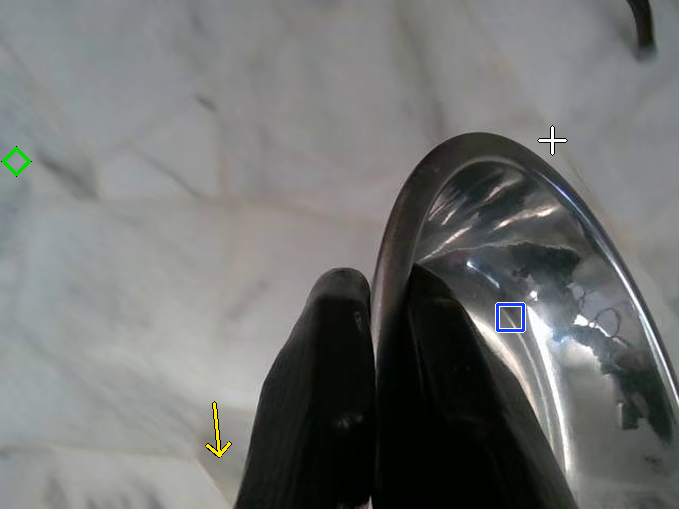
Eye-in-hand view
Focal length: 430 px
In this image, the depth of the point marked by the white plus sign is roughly 0.730 m.
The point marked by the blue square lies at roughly 0.177 m from the camera.
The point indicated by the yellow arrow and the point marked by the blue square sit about 0.613 m from each other.
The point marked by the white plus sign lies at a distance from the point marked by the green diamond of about 0.918 m.
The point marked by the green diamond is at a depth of 0.734 m.
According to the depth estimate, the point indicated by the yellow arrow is 0.657 m from the camera.
